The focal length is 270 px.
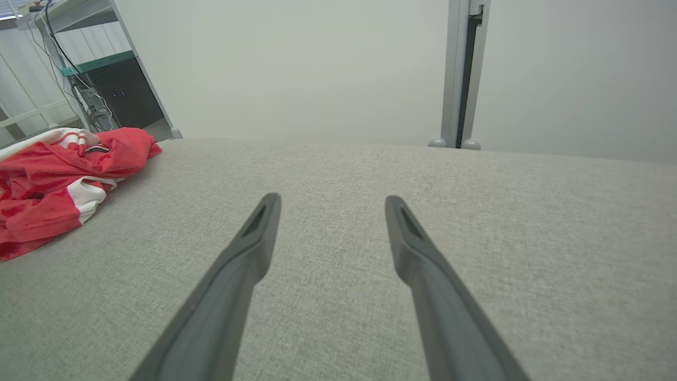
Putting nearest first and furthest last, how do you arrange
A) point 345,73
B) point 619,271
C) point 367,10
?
point 619,271 < point 367,10 < point 345,73

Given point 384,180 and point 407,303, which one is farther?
point 384,180

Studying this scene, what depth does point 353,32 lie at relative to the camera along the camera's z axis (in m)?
0.560

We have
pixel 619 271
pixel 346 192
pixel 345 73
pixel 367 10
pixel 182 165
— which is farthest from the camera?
pixel 345 73

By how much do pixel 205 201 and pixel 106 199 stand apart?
16.8 cm

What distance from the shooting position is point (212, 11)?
0.664 metres

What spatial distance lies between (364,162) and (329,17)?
410 mm

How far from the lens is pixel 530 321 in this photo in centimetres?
14.6

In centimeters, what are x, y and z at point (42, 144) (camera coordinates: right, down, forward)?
(-36.5, -5.6, 30.6)

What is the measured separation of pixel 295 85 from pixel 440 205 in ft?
1.891

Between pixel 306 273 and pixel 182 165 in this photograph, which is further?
pixel 182 165

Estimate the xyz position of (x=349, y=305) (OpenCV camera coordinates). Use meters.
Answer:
(0.007, 0.074, 0.171)

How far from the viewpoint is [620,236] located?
0.183 meters

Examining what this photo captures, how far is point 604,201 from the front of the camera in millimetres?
218

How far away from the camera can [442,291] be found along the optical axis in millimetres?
70

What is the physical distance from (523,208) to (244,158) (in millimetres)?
347

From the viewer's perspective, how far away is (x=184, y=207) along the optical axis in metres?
0.293

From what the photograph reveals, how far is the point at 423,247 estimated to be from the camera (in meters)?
0.081

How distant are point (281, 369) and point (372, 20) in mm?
598

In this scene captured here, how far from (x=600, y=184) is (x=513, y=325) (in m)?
0.189

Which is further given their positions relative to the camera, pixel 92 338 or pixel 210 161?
pixel 210 161

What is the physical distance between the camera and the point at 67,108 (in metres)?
2.286

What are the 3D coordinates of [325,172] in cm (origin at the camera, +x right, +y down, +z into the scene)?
(-1.5, -2.2, 31.8)
